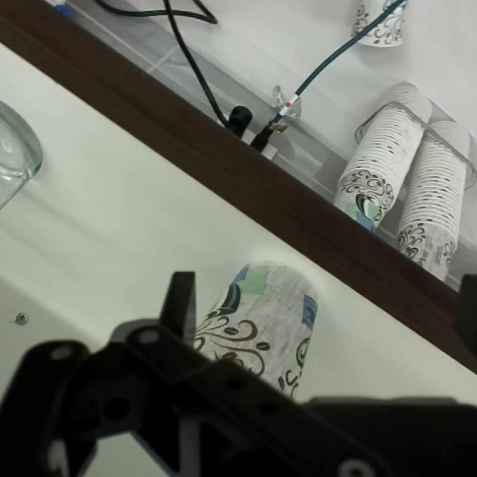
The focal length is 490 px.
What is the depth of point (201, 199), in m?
0.321
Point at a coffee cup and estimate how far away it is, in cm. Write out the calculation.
Position in the image: (262, 315)
Endpoints: (221, 297), (310, 341)
Size in pixels = sqrt((310 - 221)^2 + (341 - 297)^2) = 99 px
Actual size ≈ 6.3 cm
Depth = focal length * actual size / size in pixels = 490 * 6.3 / 99 = 31.2 cm
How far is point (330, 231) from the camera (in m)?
0.340
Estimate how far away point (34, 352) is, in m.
0.108
